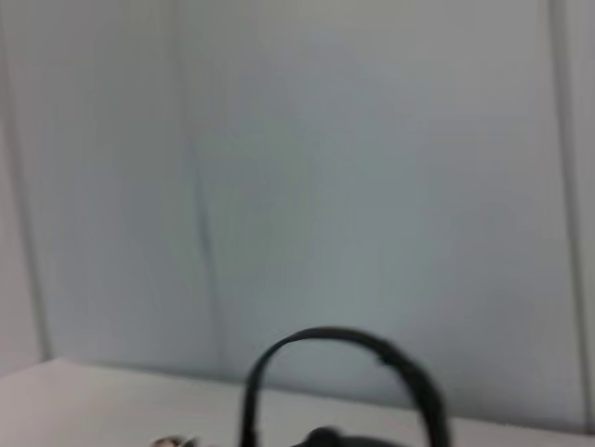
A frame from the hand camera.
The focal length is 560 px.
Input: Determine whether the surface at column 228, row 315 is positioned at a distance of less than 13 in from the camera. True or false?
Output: false
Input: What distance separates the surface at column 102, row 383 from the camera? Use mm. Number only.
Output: 736
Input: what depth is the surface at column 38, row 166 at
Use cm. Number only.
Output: 82.0
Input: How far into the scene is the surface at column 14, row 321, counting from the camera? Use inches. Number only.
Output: 33.3
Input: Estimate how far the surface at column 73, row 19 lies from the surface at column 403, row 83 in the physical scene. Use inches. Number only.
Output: 18.4
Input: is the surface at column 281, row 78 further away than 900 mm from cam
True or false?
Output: false
